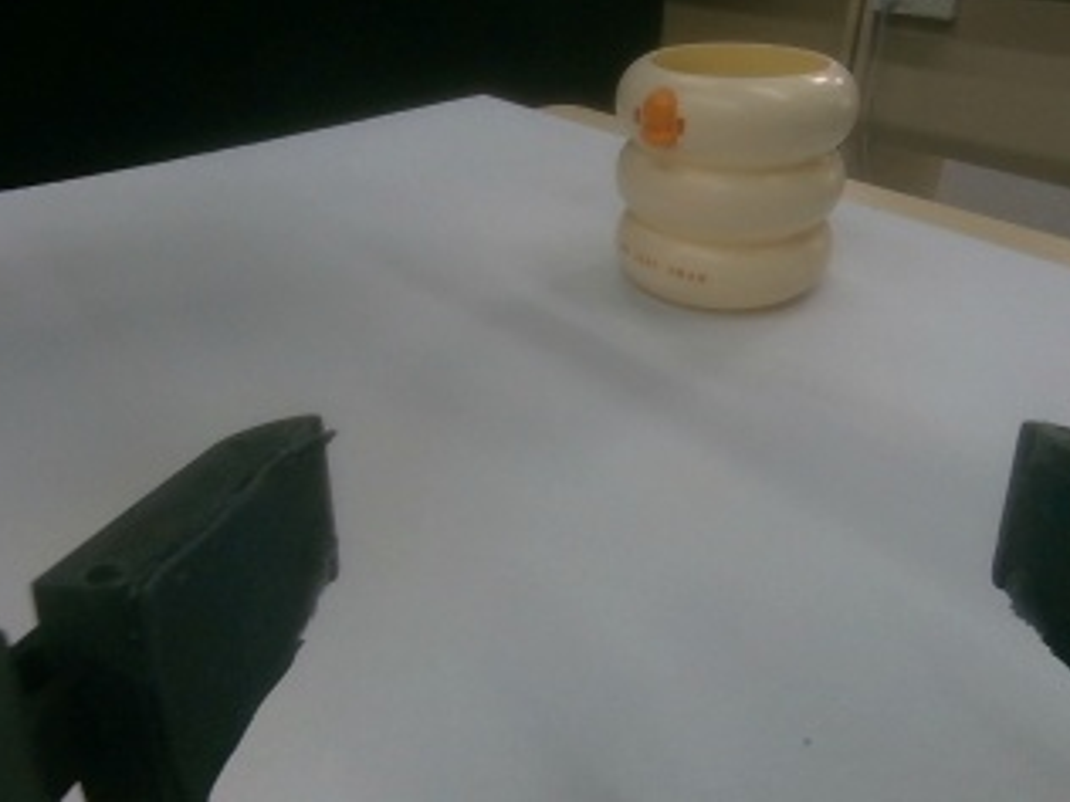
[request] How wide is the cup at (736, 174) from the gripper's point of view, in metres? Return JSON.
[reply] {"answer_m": 0.097}
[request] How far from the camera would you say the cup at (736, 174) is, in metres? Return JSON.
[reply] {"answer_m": 0.295}
